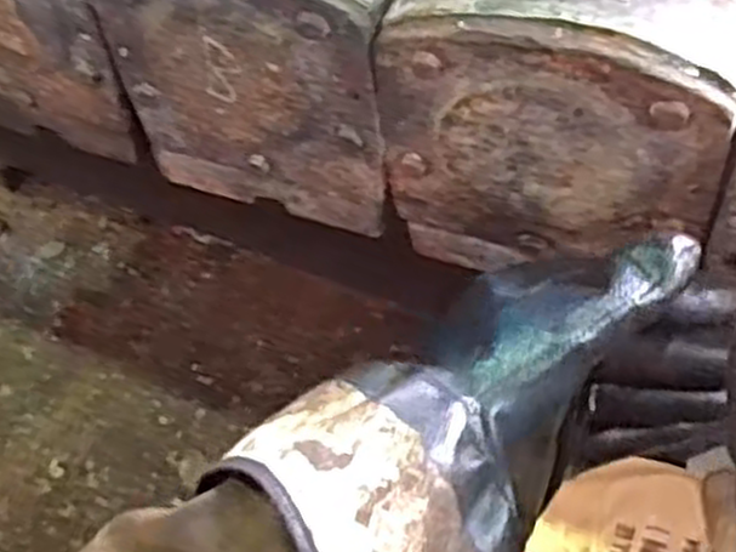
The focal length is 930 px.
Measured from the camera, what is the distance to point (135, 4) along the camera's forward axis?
0.454 m

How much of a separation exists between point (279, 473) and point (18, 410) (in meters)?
0.719

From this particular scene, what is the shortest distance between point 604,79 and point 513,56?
0.039 metres

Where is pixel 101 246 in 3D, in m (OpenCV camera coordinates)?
(-0.302, -0.036, 1.051)

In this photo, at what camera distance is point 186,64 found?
473mm

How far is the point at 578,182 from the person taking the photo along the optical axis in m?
0.433

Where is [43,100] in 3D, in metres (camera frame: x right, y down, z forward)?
(-0.198, -0.108, 0.553)

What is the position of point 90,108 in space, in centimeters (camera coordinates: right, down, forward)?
(-16.6, -10.1, 54.4)

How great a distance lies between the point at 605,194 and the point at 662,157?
0.115 feet

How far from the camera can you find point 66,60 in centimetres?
51.2

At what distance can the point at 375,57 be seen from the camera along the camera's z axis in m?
0.425

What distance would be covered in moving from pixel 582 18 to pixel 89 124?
1.040ft

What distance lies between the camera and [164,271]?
1.037 metres

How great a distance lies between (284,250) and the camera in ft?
3.379

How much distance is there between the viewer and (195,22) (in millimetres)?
447

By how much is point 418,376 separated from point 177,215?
736 millimetres

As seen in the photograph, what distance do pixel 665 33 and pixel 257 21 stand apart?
7.27 inches

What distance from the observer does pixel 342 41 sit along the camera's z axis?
1.388 feet
